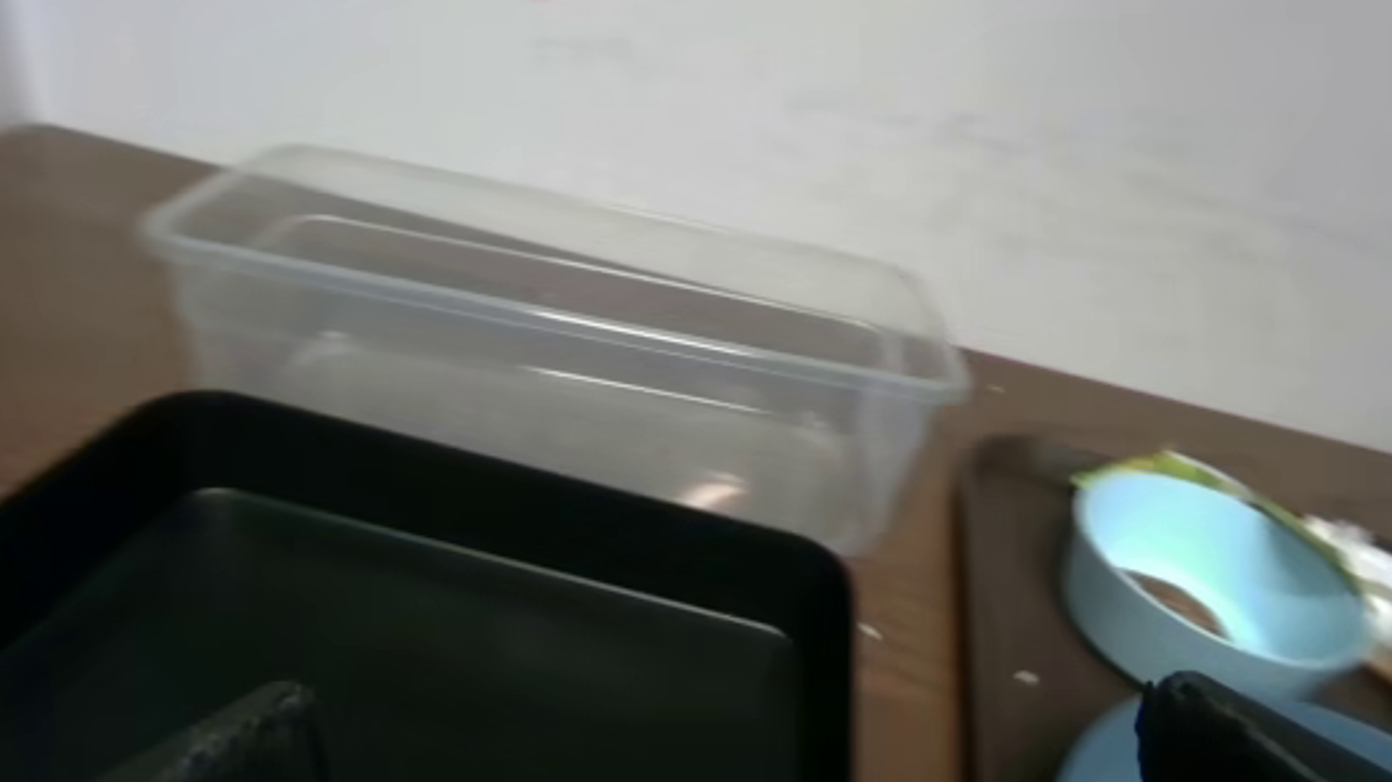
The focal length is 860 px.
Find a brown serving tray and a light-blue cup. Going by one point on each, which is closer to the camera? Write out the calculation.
Brown serving tray: pixel (1032, 709), depth ≈ 33.3 cm
Light-blue cup: pixel (1167, 531), depth ≈ 41.4 cm
Comparison: 33.3 < 41.4
Closer to the camera: brown serving tray
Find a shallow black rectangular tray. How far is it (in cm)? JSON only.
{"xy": [566, 642], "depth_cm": 31.4}
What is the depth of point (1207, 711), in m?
0.084
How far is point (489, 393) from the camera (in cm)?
33.3
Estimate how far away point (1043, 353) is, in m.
0.624
